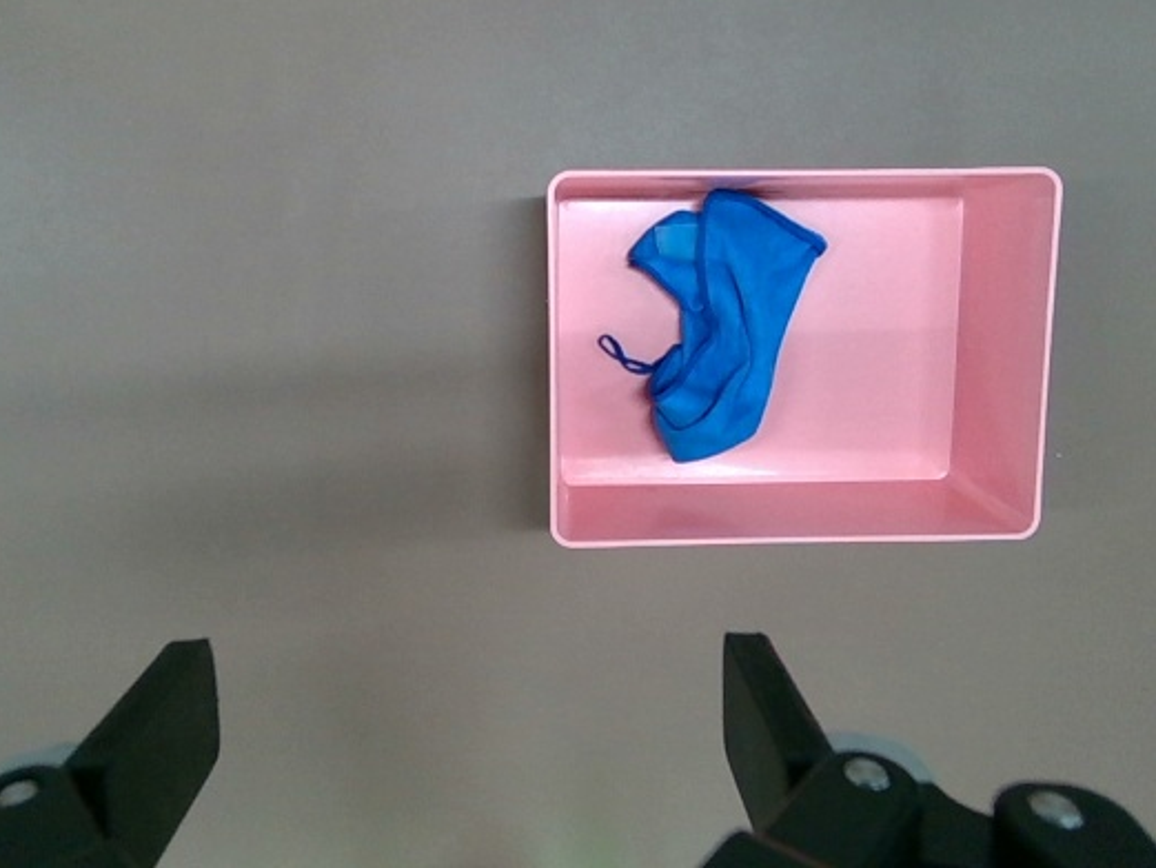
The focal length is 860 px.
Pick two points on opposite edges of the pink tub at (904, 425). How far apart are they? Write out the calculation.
Actual size: about 33.1 cm
Opposite edges: (551, 358), (1048, 356)
Size in pixels = sqrt((1048 - 551)^2 + (358 - 356)^2) = 497 px
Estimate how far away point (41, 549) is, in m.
0.66
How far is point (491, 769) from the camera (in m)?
0.69
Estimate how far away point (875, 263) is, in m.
0.63
